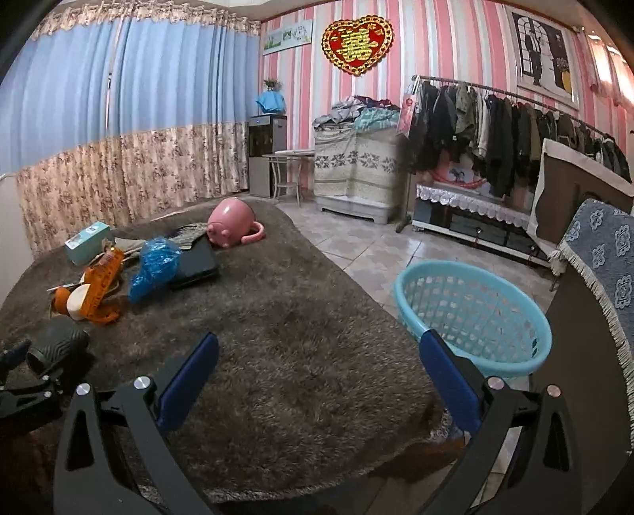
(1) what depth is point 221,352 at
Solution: Maybe 20.4 cm.
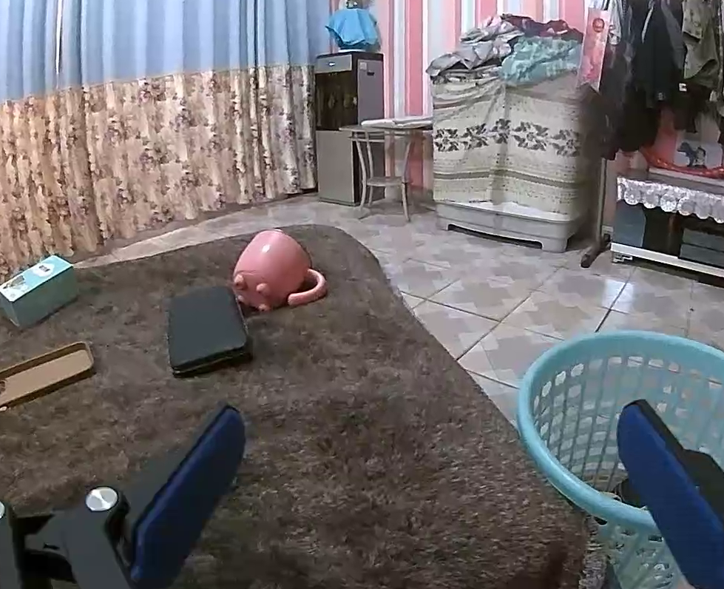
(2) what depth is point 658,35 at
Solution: Maybe 129.2 cm.
